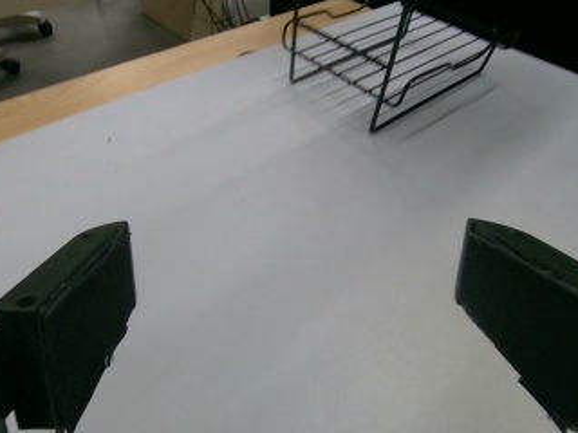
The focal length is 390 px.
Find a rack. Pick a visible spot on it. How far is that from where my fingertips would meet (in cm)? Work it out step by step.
Where the fingertips would meet: pixel (288, 242), depth ≈ 11.4 cm
Rack: pixel (407, 56), depth ≈ 44.4 cm
Ahead = object depth - fingertip depth = 44.4 - 11.4 = 33.0 cm
Right of the fingertips ≈ 16.4 cm
Down from the fingertips ≈ -19.0 cm
Distance = √(ahead² + right² + down²) = √(33.0² + 16.4² + (-19.0)²) = 41.5 cm
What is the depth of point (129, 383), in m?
0.200
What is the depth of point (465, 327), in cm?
22.8
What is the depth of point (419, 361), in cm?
21.4
